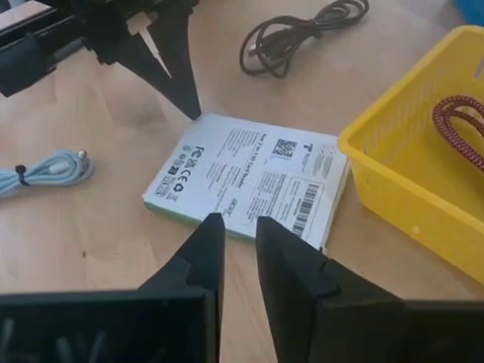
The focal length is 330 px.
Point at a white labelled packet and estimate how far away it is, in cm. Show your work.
Location: (247, 176)
Endpoints: (163, 164), (341, 196)
Size in pixels = √((341 − 163)² + (196 − 164)²) = 181 px
Actual size ≈ 12.0 cm
Depth = focal length × actual size ÷ size in pixels = 330 × 12.0 ÷ 181 = 21.9 cm
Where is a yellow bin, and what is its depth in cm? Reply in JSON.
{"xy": [399, 192], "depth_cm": 14.3}
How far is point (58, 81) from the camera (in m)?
0.355
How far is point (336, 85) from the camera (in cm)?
25.6
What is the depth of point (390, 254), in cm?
17.4
